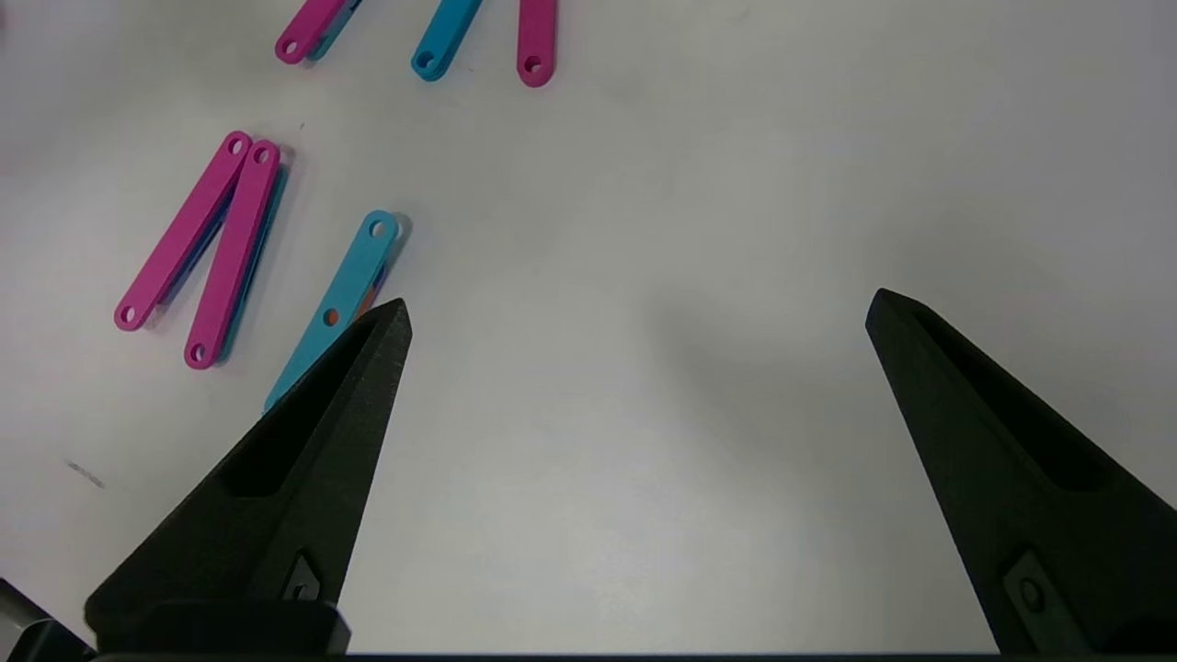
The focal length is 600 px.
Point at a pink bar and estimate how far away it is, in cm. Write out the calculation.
Pixel: (214, 185)
Edges: (122, 329), (247, 135)
Size in the image = sqrt((247 - 122)**2 + (329 - 135)**2) = 231 px
Physical size ~ 12.9 cm
Depth = focal length * physical size / size in the image = 600 * 12.9 / 231 = 33.5 cm
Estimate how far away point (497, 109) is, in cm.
30.7
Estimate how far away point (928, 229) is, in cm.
24.6
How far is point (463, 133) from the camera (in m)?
0.310
